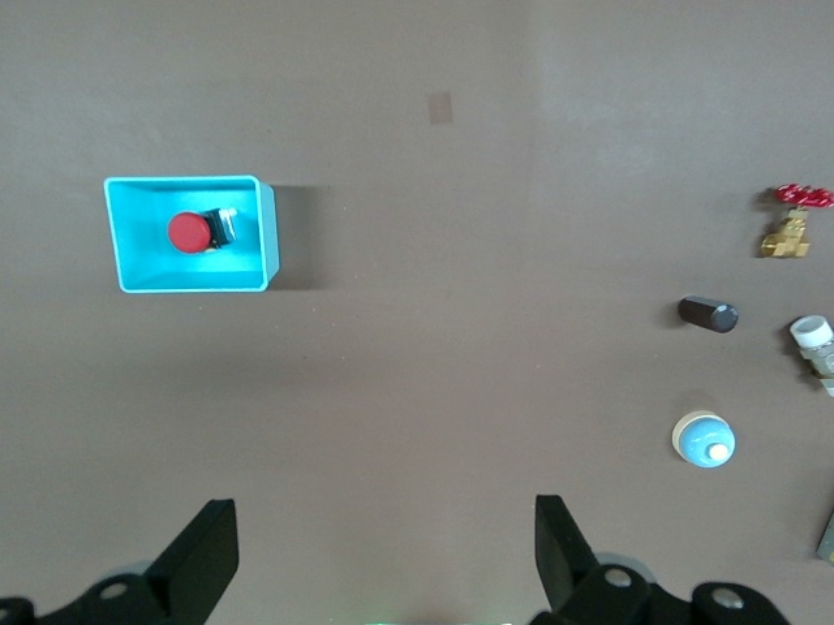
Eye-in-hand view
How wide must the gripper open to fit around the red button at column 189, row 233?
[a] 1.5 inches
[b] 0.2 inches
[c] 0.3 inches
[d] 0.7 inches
[a] 1.5 inches
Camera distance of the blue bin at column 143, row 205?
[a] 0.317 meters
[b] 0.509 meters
[b] 0.509 meters
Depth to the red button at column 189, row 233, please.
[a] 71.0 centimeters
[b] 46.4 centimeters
[b] 46.4 centimeters
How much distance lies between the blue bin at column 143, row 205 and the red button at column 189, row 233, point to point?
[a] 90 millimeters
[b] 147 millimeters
[a] 90 millimeters
